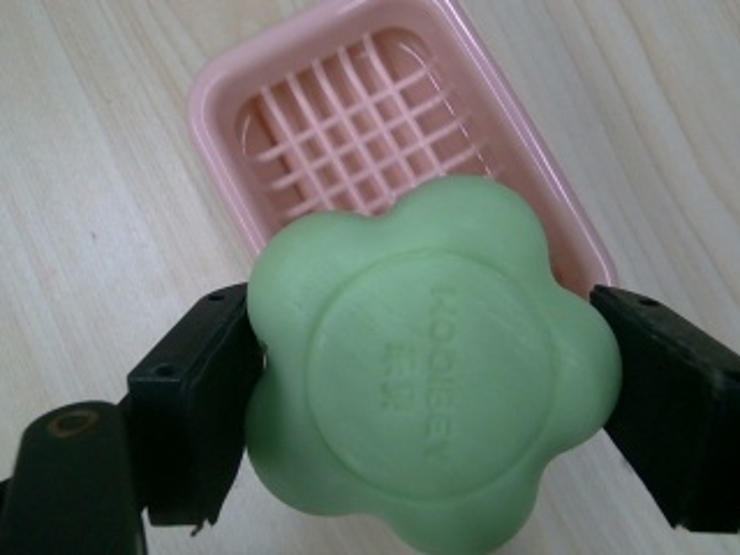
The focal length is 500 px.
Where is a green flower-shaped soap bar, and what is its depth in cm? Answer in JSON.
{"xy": [440, 378], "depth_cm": 6.7}
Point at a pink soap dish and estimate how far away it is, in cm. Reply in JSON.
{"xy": [359, 105], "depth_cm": 15.5}
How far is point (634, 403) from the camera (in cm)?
7.9
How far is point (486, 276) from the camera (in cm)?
6.7
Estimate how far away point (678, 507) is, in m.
0.07
